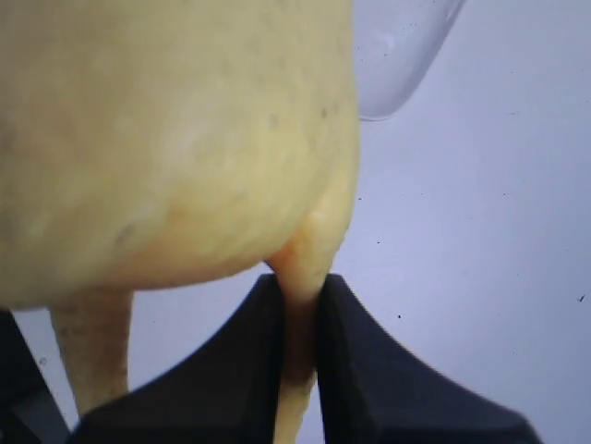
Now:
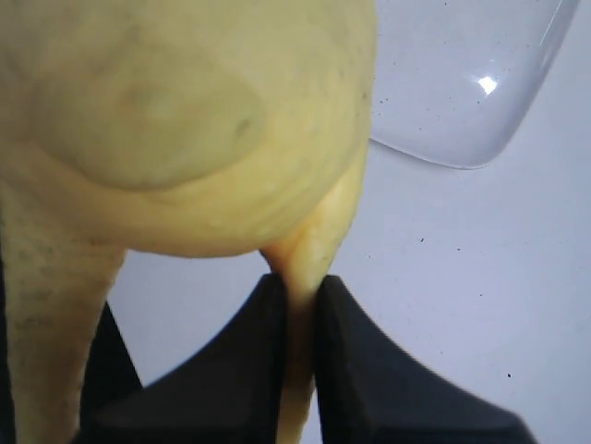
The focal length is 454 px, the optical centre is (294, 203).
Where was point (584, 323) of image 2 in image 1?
[469, 268]
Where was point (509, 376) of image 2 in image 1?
[401, 317]
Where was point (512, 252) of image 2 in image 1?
[409, 203]
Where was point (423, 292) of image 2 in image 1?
hidden
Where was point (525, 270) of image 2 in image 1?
[420, 220]
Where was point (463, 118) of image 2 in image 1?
[370, 70]
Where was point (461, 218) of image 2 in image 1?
[364, 170]
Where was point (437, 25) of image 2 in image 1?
out of view
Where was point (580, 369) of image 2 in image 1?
[463, 309]
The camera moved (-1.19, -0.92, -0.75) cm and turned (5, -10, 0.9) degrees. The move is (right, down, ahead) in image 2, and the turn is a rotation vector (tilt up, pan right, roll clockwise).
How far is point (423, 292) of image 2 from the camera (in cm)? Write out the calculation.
Same point in image 1: hidden, so can't triangulate
Depth by eye ≈ 36.1 cm
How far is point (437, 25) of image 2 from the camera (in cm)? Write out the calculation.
Same point in image 1: out of view, so can't triangulate
Depth by eye ≈ 39.2 cm
